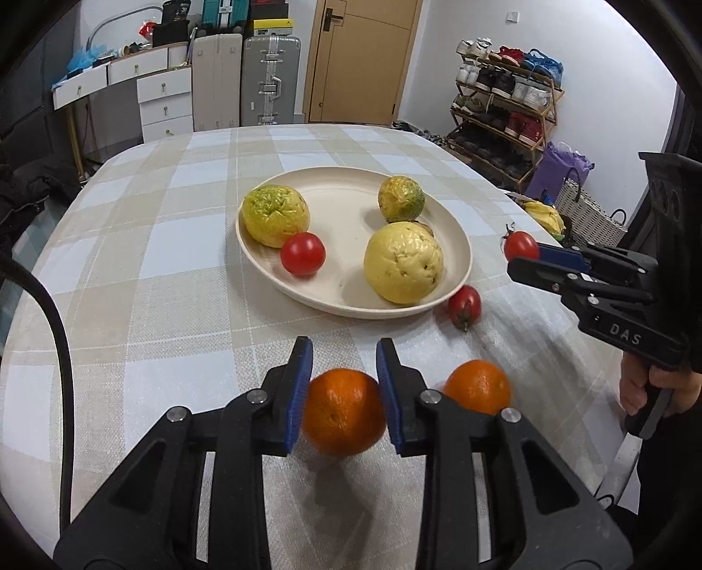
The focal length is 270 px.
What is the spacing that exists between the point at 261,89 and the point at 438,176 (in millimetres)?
1569

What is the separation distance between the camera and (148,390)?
0.130 metres

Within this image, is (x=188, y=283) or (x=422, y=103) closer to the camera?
(x=188, y=283)

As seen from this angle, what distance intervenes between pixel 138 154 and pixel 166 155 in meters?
0.102

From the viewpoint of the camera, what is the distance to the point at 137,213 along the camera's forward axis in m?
0.256

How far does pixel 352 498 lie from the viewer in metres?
0.109

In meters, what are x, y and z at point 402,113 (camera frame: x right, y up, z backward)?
(0.646, 1.767, -2.541)

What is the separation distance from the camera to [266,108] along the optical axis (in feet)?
4.977

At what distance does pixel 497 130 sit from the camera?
1.397 metres

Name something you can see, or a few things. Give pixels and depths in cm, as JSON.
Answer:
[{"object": "orange", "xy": [344, 411], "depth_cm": 9.5}]

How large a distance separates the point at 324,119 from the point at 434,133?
108.7 centimetres

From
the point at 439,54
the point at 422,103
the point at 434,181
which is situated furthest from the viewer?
the point at 422,103

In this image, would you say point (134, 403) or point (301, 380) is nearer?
point (301, 380)

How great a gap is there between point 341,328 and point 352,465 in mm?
99

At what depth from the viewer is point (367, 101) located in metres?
2.333

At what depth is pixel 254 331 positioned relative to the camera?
0.595 feet

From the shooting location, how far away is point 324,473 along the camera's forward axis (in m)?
0.119

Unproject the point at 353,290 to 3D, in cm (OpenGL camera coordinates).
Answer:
(0.8, -1.3, -22.0)
